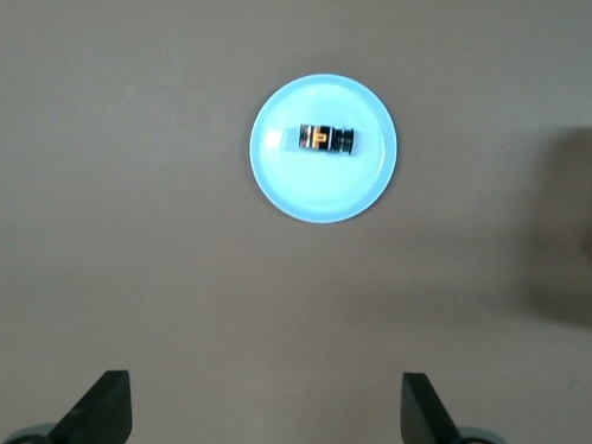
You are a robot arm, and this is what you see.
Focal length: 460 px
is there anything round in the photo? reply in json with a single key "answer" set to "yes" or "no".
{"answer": "yes"}
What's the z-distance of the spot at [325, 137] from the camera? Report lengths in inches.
22.1
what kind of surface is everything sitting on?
it's a plain, smooth greyish-brown surface.
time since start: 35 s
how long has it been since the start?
35 seconds
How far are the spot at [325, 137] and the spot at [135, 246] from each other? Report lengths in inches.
11.7
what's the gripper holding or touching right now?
it isn't holding anything, its fingers are open and empty.
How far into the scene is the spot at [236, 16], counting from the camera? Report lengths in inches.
23.1
